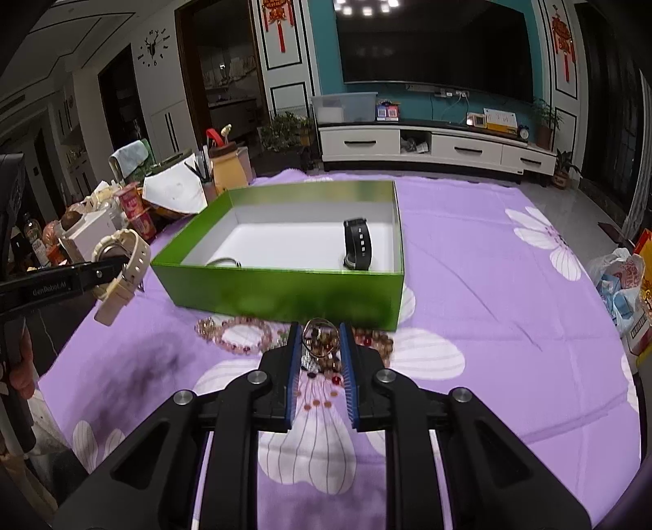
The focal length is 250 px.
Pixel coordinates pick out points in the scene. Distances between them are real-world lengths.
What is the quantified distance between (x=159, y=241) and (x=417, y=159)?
178.7cm

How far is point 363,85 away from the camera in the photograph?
1.646m

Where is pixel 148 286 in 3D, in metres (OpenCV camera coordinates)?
(-0.278, 0.034, 0.329)

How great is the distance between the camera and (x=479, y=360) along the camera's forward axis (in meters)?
0.186

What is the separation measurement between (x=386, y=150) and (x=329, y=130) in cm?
44.2

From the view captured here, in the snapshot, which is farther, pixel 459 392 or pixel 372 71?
pixel 372 71

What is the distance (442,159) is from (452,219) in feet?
5.202

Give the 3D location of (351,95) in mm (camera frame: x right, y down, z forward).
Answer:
(205, -1208, 1482)

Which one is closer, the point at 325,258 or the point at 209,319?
the point at 209,319

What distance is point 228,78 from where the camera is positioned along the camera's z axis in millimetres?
3072

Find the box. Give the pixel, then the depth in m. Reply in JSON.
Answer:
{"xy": [285, 294], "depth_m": 0.223}

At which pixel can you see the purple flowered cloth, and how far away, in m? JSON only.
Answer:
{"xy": [489, 305], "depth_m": 0.232}

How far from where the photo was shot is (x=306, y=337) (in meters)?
0.239

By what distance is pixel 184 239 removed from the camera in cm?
30.4

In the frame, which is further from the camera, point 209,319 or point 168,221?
point 168,221

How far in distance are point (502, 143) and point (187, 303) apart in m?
2.122

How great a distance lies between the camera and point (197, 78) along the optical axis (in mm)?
1891

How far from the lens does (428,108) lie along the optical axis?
5.395ft

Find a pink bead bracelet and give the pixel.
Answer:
(244, 336)

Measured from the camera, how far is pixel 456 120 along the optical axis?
1630 millimetres
